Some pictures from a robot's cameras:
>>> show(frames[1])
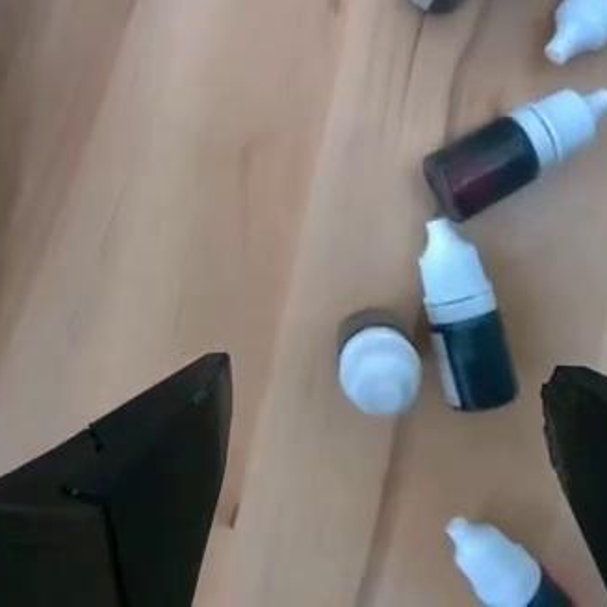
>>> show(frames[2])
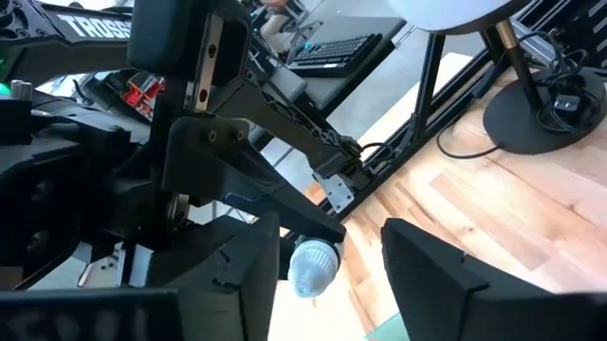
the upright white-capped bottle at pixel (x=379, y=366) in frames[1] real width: 19mm
